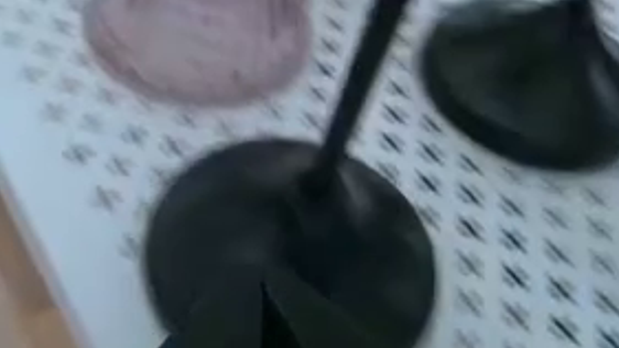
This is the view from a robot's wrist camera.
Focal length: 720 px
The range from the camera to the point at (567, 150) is 0.21m.
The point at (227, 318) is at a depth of 0.08m.
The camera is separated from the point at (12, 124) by 0.18m.
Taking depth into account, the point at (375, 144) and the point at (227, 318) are 0.13m apart.
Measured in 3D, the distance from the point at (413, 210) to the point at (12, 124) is 0.11m.
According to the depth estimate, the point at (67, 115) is 0.19m from the camera.
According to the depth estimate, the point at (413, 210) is 0.18m from the camera.
